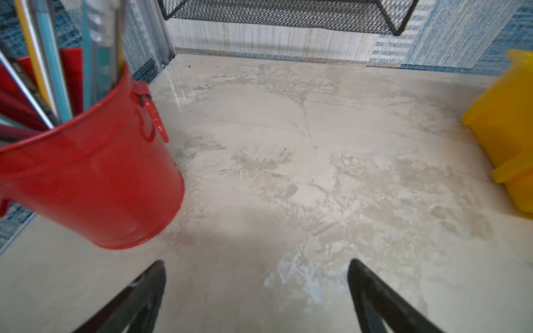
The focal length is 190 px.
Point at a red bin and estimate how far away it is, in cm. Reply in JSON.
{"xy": [93, 174], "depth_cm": 10.3}
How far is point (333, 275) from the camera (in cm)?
14.6
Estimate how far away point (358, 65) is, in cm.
38.6
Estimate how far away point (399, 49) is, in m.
0.366
